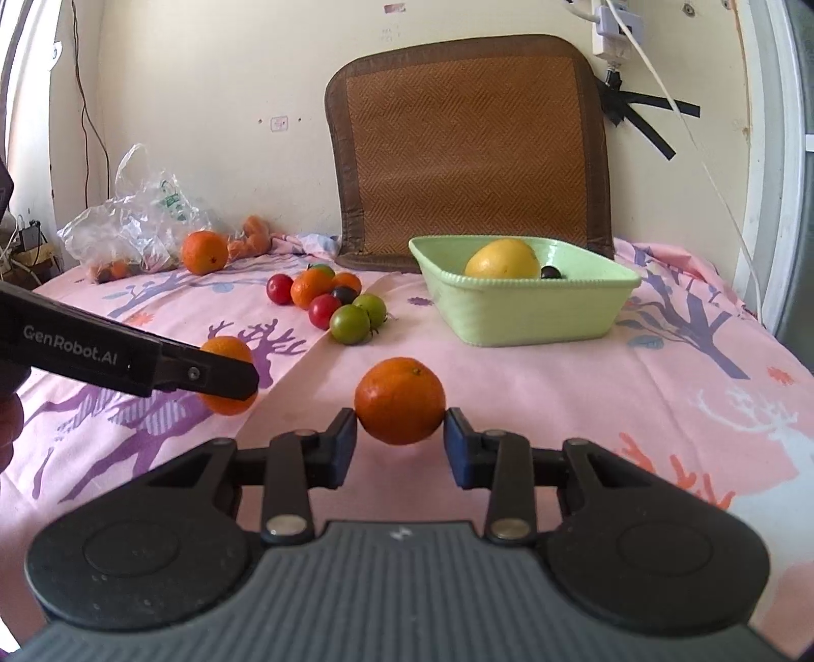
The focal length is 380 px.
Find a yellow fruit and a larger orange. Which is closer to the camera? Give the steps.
Yellow fruit: pixel (504, 258), depth: about 28.3 cm
Larger orange: pixel (400, 401), depth: about 13.2 cm
Depths: 13.2 < 28.3
Answer: larger orange
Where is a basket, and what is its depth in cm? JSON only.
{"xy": [487, 311], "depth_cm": 24.3}
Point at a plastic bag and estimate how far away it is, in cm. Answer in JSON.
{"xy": [137, 233], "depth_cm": 50.2}
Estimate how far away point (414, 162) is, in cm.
49.3
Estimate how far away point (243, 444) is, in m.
0.17
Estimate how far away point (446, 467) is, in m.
0.16
